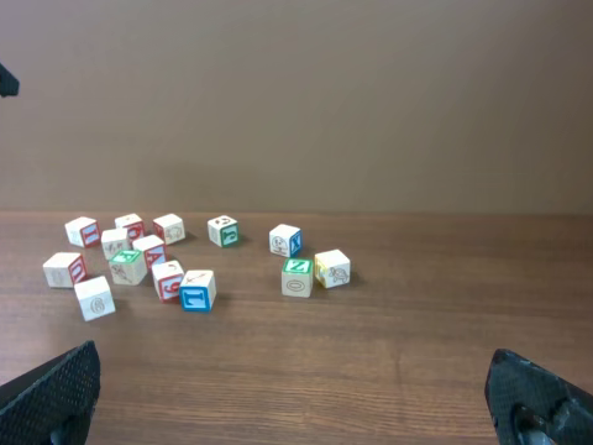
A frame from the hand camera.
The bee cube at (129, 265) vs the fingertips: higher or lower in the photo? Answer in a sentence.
The bee cube at (129, 265) is higher in the photo.

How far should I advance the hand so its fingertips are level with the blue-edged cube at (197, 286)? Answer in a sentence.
That'd be 272 millimeters.

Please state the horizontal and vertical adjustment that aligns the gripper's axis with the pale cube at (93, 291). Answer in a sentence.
The alignment correction needed for the pale cube at (93, 291) in the gripper's own frame is 203 millimeters left and 159 millimeters down.

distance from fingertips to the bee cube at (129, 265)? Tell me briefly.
Around 405 millimeters to the bee cube at (129, 265).

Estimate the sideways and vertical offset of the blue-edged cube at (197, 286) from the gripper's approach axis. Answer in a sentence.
The gripper should go 101 millimeters left and 159 millimeters down.

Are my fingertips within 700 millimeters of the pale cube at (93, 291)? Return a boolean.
true

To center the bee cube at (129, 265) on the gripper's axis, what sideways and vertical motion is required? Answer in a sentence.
The sideways and vertical offset from the gripper's axis to the bee cube at (129, 265) is 189 millimeters left and 162 millimeters down.

